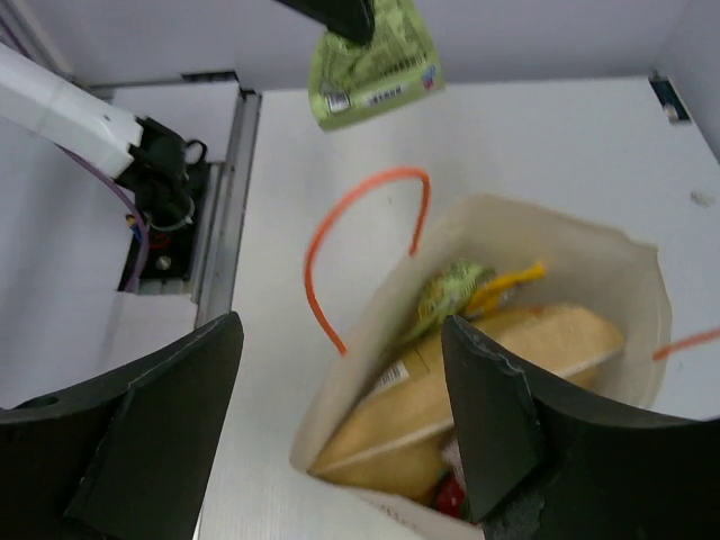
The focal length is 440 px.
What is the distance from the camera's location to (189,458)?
103mm

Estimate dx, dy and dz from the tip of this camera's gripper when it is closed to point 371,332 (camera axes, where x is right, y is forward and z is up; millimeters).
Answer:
(13, 124, -18)

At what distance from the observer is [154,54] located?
75.2 cm

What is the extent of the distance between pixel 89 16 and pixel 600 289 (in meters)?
0.83

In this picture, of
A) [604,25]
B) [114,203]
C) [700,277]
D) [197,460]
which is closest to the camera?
[197,460]

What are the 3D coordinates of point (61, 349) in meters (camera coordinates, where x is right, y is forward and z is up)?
(-0.372, 0.542, -0.090)

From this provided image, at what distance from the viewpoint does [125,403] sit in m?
0.07

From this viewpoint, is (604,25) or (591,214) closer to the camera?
(591,214)

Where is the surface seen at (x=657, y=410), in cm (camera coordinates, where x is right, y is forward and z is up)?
(32.6, 47.7, -14.6)

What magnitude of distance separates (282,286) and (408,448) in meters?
0.34

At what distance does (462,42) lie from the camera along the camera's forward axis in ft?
2.43

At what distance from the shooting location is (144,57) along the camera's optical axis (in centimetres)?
75.5

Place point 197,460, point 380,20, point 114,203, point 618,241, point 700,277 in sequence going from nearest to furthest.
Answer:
point 197,460 < point 380,20 < point 618,241 < point 700,277 < point 114,203

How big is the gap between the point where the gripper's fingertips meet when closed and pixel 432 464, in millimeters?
174

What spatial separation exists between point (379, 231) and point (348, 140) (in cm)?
18.6

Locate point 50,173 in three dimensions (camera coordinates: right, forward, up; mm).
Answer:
(-494, 693, 164)

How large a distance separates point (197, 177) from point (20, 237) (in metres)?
0.27

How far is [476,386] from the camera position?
0.367 feet

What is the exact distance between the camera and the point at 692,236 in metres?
0.59

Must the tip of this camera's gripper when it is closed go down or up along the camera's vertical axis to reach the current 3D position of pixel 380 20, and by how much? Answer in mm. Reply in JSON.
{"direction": "up", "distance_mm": 165}

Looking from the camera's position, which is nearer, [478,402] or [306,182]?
[478,402]

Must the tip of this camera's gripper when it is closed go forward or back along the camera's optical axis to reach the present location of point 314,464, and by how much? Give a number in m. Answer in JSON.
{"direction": "forward", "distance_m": 0.118}

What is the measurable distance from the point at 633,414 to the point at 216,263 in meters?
0.58

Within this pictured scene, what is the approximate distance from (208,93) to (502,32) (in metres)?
0.51

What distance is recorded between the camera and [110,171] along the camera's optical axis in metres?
0.50

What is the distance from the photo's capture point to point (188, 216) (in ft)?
1.98

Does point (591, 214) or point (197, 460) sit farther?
point (591, 214)
